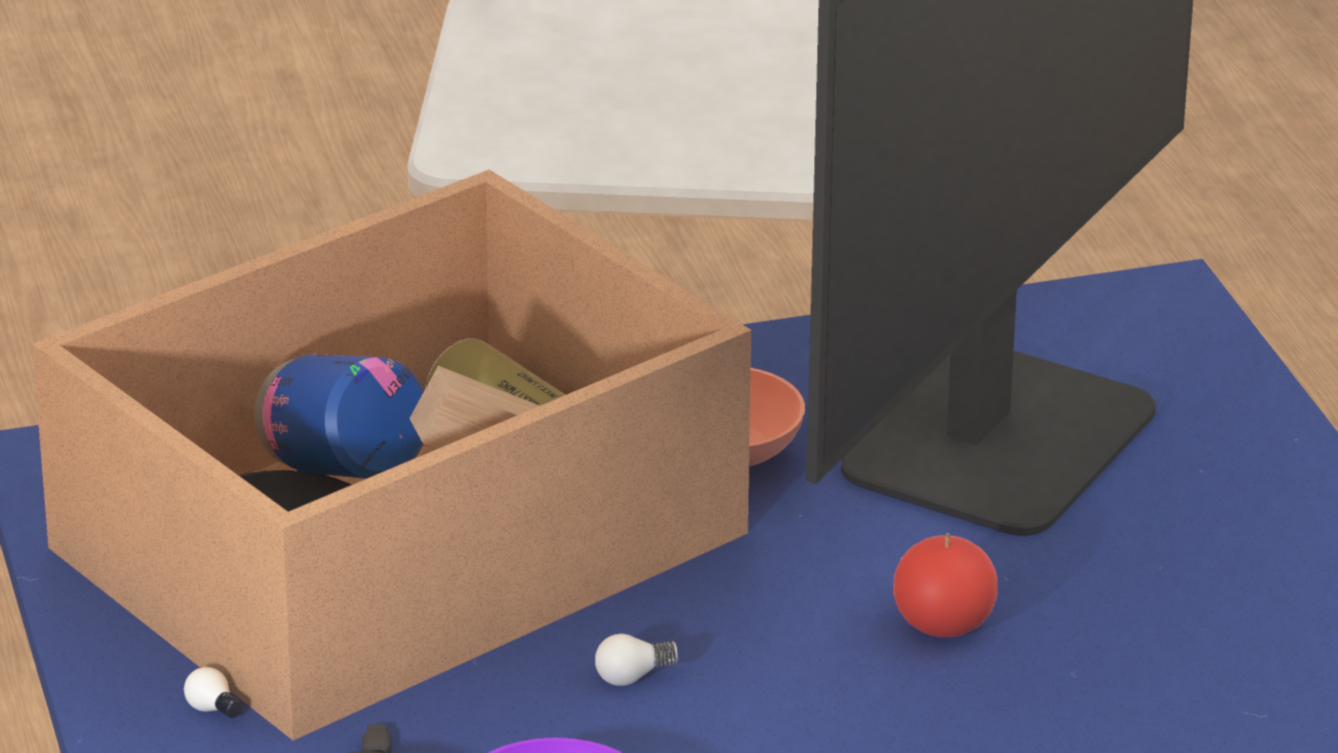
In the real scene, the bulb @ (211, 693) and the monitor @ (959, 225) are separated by 61 centimeters, point to point.
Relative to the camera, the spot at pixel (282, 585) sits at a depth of 294 centimeters.
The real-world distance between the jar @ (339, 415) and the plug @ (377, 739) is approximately 25 centimeters.
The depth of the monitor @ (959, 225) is 313 centimeters.
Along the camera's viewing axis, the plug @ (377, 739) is 298 centimeters out.
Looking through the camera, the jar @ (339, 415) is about 311 centimeters away.
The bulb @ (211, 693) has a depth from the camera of 301 centimeters.
